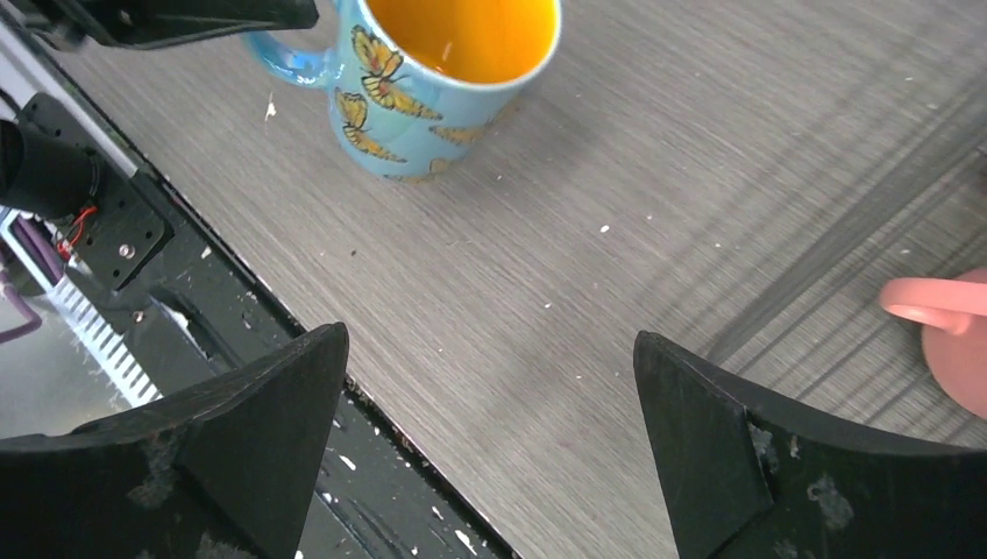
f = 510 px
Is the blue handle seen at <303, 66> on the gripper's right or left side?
left
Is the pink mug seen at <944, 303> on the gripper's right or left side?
right
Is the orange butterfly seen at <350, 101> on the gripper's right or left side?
left
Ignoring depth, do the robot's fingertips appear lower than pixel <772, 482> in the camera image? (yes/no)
no
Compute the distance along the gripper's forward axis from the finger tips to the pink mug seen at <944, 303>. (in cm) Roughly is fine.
5 centimeters
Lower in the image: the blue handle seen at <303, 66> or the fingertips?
the fingertips
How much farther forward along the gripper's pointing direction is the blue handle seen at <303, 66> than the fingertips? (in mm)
145 millimeters
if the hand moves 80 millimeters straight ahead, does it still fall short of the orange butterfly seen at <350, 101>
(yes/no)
yes
